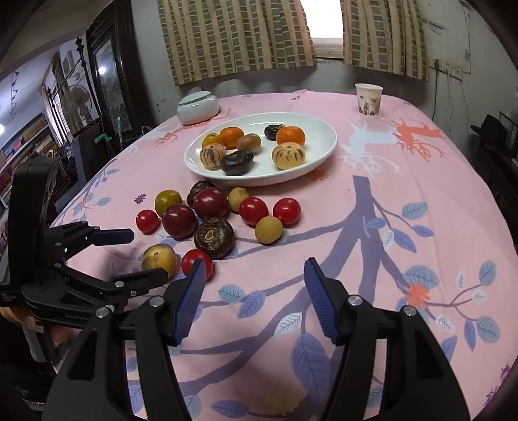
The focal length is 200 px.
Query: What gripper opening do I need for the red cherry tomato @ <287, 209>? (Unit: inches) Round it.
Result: 1
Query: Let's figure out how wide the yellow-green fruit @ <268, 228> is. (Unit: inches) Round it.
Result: 1
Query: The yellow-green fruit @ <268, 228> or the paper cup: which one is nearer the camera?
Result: yellow-green fruit
